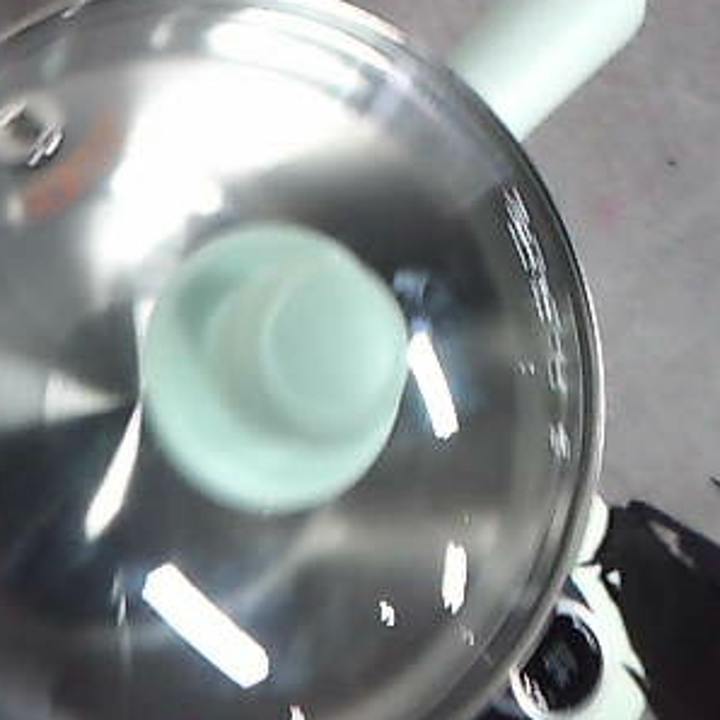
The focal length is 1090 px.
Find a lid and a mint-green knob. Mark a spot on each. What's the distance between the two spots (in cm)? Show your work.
Lid: pixel (208, 351), depth ~ 18.5 cm
Mint-green knob: pixel (274, 349), depth ~ 17.2 cm
Gap in the image plane ~ 1.0 cm
Depth gap = 18.5 - 17.2 = 1.3 cm
Distance = sqrt(gap in the image plane**2 + depth gap**2) = sqrt(1.0**2 + 1.3**2) = 1.6 cm
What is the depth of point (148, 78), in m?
0.21
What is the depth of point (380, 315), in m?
0.18
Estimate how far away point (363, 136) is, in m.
0.23
